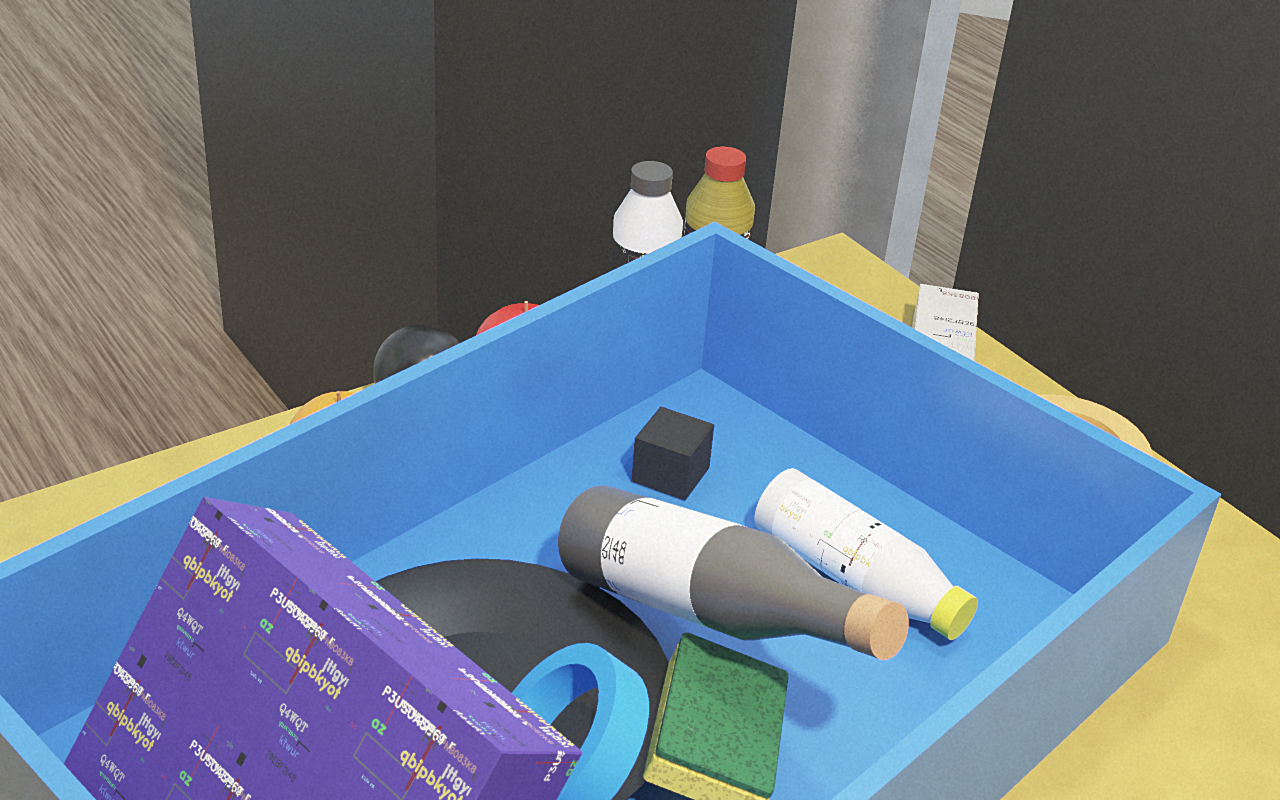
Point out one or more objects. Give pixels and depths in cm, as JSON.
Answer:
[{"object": "sponge", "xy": [717, 724], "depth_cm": 87.9}]

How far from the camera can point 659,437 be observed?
1085 mm

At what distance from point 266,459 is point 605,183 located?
1182mm

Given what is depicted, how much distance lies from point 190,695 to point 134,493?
317mm

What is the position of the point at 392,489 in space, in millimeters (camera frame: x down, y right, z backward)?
(56, -155, -1024)

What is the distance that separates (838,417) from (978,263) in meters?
0.447

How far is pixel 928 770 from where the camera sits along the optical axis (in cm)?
79.6

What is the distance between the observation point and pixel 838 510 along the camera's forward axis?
3.370ft

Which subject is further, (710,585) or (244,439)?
(244,439)

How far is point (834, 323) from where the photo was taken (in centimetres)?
110.4

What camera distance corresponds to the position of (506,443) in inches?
42.85

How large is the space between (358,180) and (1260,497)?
3.961 feet

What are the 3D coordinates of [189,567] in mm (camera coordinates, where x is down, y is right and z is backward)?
(82, -221, -804)

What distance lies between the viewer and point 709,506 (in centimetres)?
109.4

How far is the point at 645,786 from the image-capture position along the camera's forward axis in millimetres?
899

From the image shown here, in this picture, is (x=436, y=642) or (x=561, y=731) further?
(x=561, y=731)

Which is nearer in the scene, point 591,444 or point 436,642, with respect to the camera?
point 436,642

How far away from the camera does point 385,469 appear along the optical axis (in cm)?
101.0
